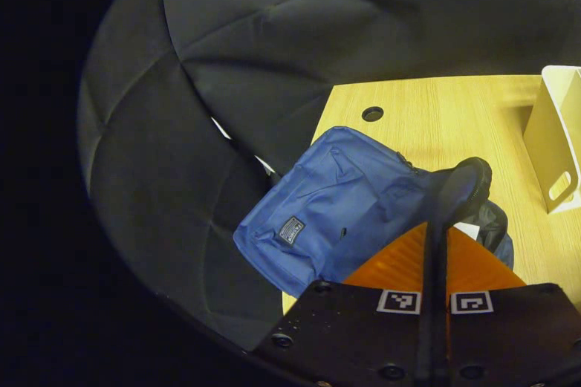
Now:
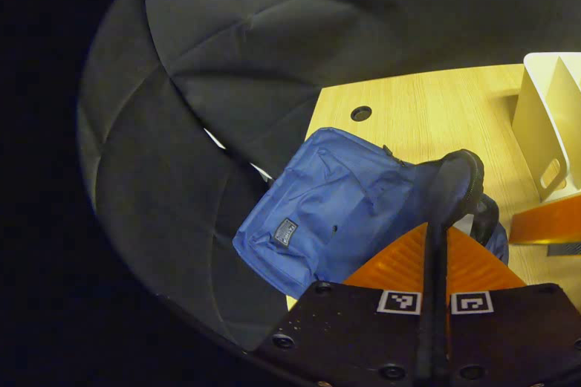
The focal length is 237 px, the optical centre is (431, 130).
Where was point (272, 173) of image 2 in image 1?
[277, 167]
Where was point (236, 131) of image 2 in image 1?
[244, 122]
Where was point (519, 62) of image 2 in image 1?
[536, 73]
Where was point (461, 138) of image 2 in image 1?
[472, 145]
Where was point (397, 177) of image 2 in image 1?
[410, 183]
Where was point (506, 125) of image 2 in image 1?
[517, 136]
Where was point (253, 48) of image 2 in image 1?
[269, 41]
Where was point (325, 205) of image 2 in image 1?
[335, 206]
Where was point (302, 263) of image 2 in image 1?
[306, 263]
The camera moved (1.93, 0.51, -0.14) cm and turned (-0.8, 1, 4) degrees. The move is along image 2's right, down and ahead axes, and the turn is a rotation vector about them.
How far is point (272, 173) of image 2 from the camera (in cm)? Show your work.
Match in image 1: (277, 167)
Lens distortion: too large to triangulate
Estimated depth ~ 77.9 cm
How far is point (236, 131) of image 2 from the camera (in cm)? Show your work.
Match in image 1: (244, 122)
Lens distortion: too large to triangulate
Estimated depth ~ 57.4 cm
